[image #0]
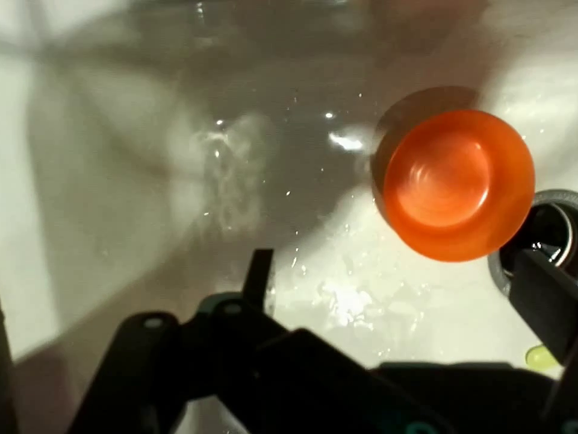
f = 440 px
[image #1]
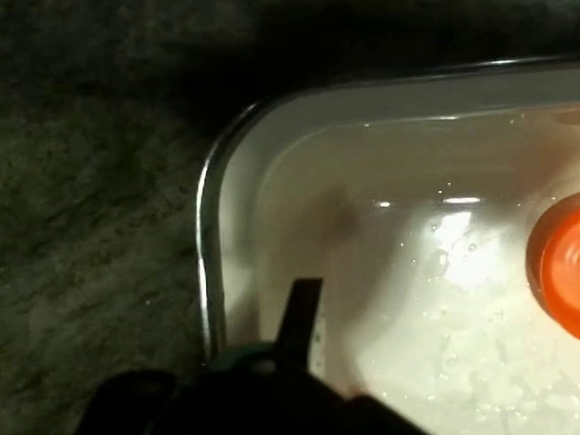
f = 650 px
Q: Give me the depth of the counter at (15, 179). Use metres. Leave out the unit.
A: 0.392
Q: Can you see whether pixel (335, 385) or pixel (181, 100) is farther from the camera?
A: pixel (335, 385)
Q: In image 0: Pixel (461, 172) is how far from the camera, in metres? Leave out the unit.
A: 0.373
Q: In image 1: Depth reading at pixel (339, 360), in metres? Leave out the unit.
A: 0.557
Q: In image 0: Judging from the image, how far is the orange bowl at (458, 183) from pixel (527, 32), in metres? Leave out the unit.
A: 0.131
